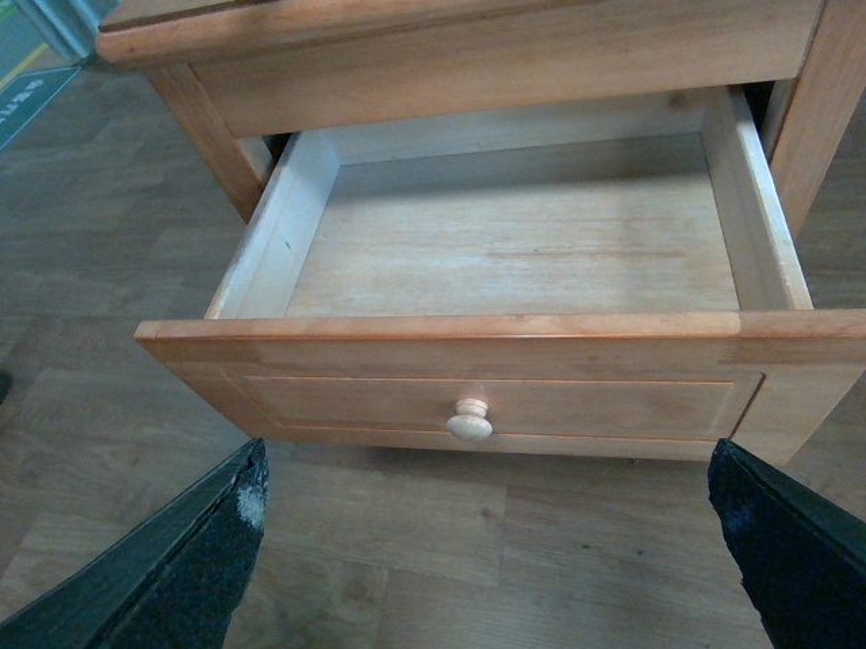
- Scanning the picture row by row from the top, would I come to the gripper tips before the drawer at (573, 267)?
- No.
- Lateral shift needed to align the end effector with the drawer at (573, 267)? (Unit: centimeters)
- Just about 9.5 centimeters right.
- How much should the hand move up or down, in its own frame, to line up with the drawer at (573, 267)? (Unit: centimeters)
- It's 9.1 centimeters down in the gripper's frame.
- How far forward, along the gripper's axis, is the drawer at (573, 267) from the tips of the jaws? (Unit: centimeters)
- 29.8 centimeters in the pointing direction.
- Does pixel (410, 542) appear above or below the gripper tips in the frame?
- In the frame, pixel (410, 542) is below the gripper tips.
